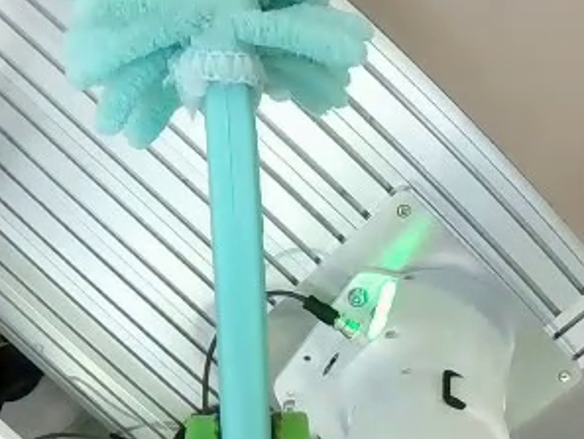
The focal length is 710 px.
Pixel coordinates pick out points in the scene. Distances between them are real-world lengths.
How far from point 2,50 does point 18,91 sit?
41 millimetres

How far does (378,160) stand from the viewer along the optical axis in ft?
1.86

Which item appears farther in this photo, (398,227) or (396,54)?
(398,227)

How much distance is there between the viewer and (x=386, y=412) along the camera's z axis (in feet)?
1.45

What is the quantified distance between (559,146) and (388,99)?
0.18 meters

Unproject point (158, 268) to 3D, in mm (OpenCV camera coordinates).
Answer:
(-122, 45, 641)

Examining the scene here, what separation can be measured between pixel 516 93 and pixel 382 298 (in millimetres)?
223

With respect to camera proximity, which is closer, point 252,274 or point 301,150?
point 252,274

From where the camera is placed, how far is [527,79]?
1.279 ft

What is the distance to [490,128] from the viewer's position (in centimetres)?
40.5

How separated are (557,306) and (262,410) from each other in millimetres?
513

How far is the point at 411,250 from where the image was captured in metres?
0.58

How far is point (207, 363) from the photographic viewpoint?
66.7cm

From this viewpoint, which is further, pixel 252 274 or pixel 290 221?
pixel 290 221

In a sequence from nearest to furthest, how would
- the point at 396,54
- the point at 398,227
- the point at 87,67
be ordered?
the point at 87,67
the point at 396,54
the point at 398,227

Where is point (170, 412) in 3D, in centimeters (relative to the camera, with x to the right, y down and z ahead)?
(-12.3, 19.8, 70.1)

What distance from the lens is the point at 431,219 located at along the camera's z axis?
0.57 meters

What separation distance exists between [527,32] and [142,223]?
381mm

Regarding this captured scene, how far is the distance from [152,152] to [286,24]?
494mm

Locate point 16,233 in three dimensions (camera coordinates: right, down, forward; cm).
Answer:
(-26.8, 1.2, 65.5)

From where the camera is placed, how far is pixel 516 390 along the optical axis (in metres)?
0.60

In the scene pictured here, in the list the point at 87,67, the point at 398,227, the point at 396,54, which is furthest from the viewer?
the point at 398,227

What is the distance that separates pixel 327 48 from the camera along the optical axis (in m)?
0.12
